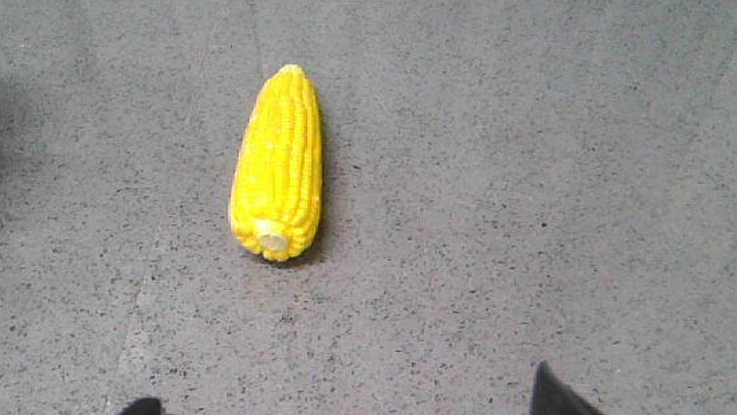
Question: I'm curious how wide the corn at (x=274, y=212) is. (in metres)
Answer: 0.048

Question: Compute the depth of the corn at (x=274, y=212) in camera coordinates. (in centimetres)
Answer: 35.6

